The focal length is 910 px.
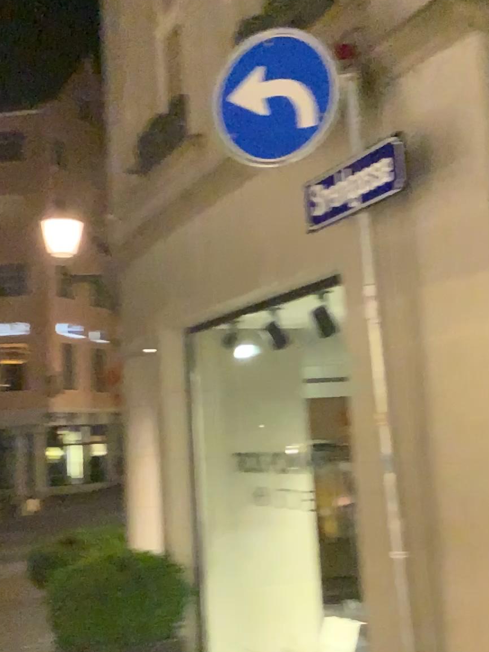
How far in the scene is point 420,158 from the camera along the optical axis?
3.40 m

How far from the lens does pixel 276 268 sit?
4752 mm

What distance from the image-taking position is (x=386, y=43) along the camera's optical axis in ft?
11.8

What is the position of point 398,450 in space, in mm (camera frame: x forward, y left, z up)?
(3361, -572, -460)

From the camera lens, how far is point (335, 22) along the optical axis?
13.7 feet

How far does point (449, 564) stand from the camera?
3.37m

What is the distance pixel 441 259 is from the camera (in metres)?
3.40

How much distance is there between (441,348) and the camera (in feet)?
11.1

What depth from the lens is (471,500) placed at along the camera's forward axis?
3272 mm

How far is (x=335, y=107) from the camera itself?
13.5ft
